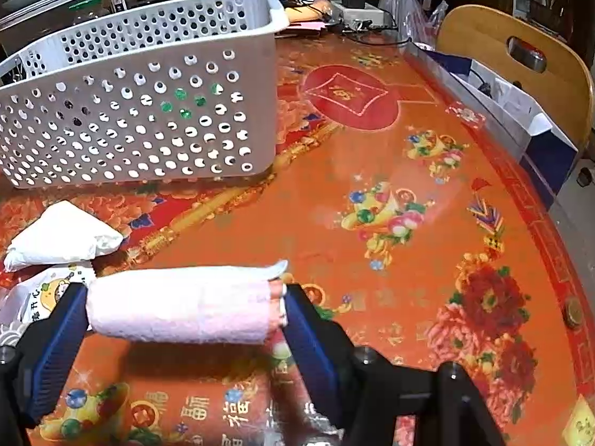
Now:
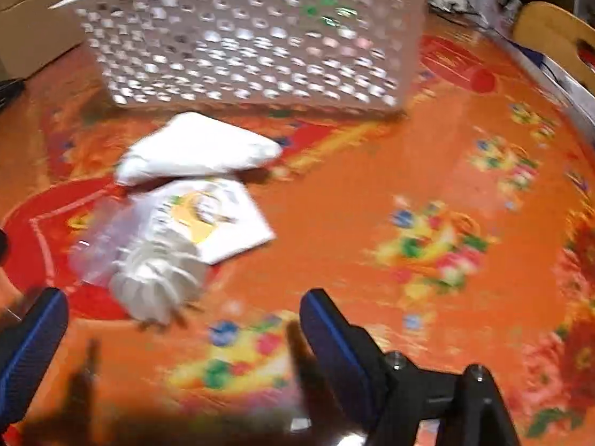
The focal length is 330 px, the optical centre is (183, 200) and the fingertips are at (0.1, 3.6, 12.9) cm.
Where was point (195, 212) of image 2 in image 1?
[56, 298]
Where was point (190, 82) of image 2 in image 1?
[62, 169]
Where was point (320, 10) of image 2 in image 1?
[159, 96]
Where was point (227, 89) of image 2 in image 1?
[95, 172]
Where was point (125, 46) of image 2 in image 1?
[5, 141]
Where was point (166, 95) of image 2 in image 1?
[48, 179]
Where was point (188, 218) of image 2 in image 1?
[51, 304]
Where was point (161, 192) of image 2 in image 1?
[38, 279]
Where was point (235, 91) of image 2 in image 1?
[103, 173]
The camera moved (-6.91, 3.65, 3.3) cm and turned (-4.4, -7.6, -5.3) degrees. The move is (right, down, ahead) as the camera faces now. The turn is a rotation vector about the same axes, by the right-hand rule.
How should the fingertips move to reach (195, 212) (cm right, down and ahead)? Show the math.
Match in image 1: (56, 298)
Lens distortion: too large to triangulate
Depth ≈ 18.5 cm
Right of the camera = (x - centre x) * depth / focal length = (195 - 183) * 18.5 / 330 = 0.7 cm
Down from the camera = (y - centre y) * depth / focal length = (212 - 200) * 18.5 / 330 = 0.7 cm
From the fingertips = (right, down, depth) - fingertips = (0.7, 0.7, 18.5) - (0.1, 3.6, 12.9) = (0.6, -2.9, 5.6) cm
Between the fingers? no
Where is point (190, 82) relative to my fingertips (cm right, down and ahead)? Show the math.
Match in image 1: (62, 169)
Lens distortion: too large to triangulate
Depth ≈ 25.1 cm
Right of the camera ≈ 0.5 cm
Down from the camera ≈ -9.4 cm
From the fingertips = (right, down, depth) - fingertips = (0.5, -9.4, 25.1) - (0.1, 3.6, 12.9) = (0.4, -13.0, 12.2) cm
Between the fingers? no
